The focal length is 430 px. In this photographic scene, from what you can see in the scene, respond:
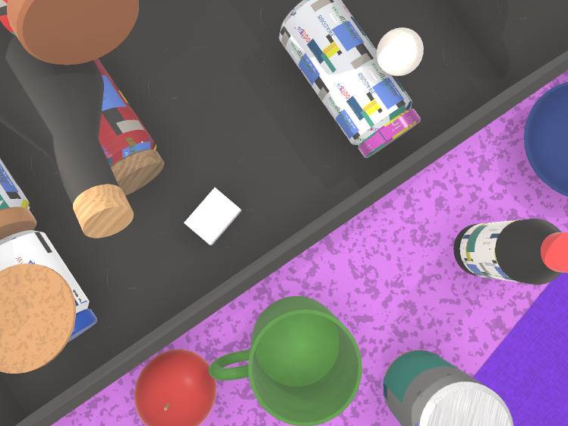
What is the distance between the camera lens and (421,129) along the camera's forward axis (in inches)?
17.98

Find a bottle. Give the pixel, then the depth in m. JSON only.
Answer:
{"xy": [519, 250], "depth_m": 0.347}

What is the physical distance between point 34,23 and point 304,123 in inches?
10.71

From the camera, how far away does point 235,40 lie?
0.454 m

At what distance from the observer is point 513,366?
3.781 feet

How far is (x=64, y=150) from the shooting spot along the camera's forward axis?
0.260 meters

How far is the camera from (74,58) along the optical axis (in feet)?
0.869

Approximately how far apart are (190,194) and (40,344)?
0.607 feet

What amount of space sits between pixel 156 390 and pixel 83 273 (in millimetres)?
144

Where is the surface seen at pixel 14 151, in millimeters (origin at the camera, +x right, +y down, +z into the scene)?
(-273, -62, 434)

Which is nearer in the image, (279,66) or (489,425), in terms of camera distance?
(489,425)

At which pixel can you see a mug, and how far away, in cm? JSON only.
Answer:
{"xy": [298, 362], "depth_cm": 43.3}

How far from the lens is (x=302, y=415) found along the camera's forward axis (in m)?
0.358

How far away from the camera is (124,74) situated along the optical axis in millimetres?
445

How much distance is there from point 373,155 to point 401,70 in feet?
0.330

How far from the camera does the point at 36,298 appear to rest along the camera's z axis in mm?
354

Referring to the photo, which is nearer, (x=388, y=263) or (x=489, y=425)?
(x=489, y=425)

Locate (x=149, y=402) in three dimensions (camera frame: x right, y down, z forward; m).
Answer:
(-0.113, 0.160, 0.364)

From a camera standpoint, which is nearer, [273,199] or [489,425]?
[489,425]

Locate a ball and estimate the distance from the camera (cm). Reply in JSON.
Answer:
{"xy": [399, 52], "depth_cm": 36.3}
